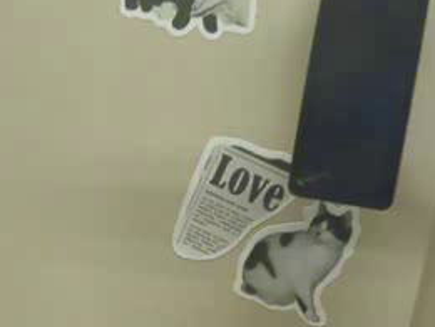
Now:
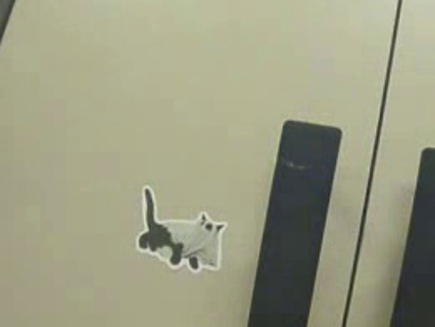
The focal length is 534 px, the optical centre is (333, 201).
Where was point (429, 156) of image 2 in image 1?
out of view
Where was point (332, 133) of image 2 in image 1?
out of view
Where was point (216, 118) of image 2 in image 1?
out of view
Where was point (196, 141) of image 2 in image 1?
out of view
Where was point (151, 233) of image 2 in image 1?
out of view
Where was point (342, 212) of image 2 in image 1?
out of view
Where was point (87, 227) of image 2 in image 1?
out of view
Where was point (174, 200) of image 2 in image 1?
out of view
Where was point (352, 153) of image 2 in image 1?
out of view
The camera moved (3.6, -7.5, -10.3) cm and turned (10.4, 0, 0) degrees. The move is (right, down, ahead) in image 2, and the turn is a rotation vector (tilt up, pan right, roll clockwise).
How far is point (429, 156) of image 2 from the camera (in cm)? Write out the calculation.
Match in image 1: out of view, so can't triangulate
Depth by eye: about 26.8 cm
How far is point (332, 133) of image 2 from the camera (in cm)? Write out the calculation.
Match in image 1: out of view, so can't triangulate
Depth by eye: about 25.8 cm
